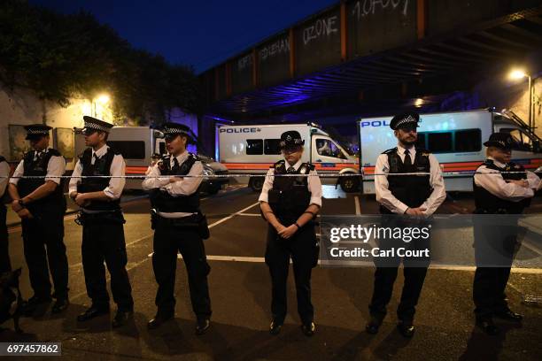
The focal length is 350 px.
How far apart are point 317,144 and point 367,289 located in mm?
11188

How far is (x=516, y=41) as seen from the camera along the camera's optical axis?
13.1m

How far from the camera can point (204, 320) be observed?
11.4 ft

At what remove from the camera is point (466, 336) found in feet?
10.8

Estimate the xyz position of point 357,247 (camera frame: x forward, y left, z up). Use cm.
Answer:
(404, -98, -76)

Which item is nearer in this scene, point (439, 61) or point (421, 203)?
point (421, 203)

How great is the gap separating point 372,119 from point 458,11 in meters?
4.53

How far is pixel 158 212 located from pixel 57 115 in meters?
15.9

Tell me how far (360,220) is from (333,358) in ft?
5.12

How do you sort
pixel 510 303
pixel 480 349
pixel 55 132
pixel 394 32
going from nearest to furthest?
pixel 480 349 → pixel 510 303 → pixel 394 32 → pixel 55 132

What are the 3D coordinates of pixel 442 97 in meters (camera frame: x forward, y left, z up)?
(24.69, -11.92, 5.76)

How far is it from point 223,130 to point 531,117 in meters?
12.9

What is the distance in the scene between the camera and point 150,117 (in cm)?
2303

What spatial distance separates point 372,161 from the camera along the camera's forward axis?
41.5 ft

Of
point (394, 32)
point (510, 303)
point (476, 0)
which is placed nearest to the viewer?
point (510, 303)

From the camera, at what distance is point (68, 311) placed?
12.7 ft

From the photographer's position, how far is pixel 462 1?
467 inches

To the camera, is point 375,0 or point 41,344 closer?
point 41,344

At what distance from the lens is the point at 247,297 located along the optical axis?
4289mm

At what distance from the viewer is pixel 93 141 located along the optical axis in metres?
3.72

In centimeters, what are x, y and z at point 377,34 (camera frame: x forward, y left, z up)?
(1424, -428, 588)

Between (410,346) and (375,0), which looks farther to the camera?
(375,0)

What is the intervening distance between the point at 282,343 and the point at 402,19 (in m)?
13.5
